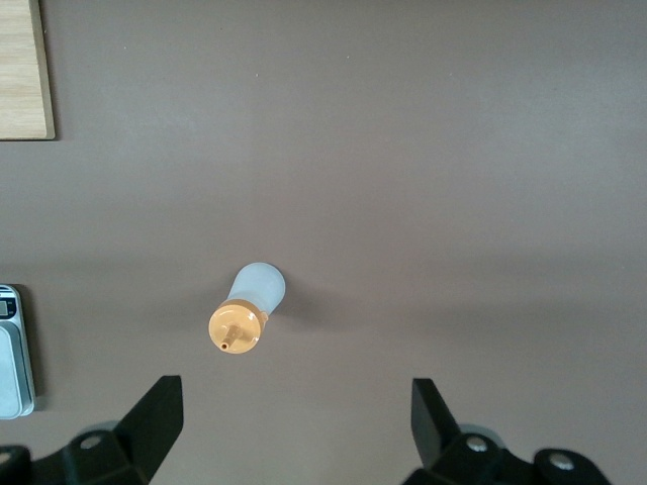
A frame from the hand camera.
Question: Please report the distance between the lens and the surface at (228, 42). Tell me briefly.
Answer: Along the camera's viewing axis, the surface at (228, 42) is 19.5 in out.

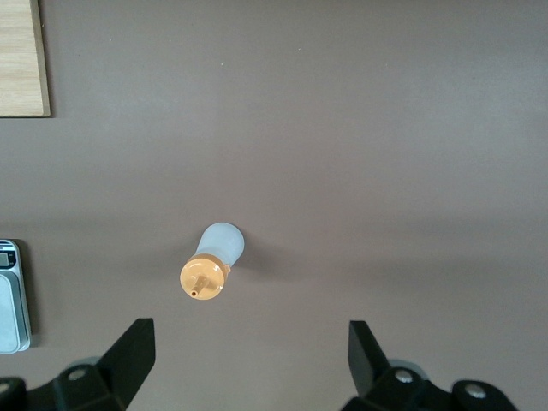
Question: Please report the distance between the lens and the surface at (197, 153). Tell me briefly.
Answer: Along the camera's viewing axis, the surface at (197, 153) is 20.7 in out.

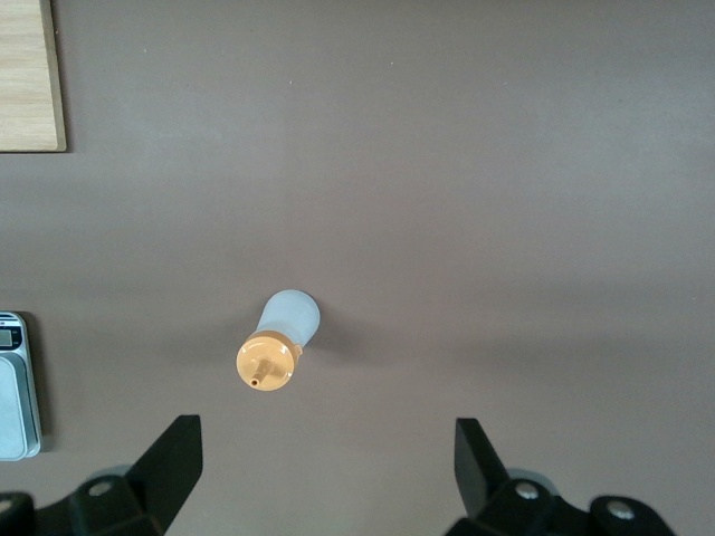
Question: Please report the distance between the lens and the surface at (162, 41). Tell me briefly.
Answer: Along the camera's viewing axis, the surface at (162, 41) is 19.6 in out.

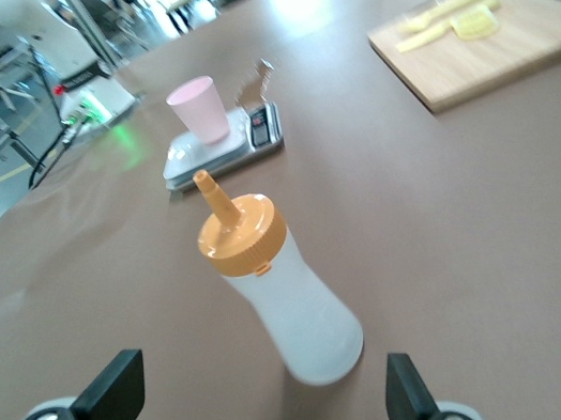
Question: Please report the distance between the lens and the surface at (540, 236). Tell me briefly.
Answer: Along the camera's viewing axis, the surface at (540, 236) is 13.2 in out.

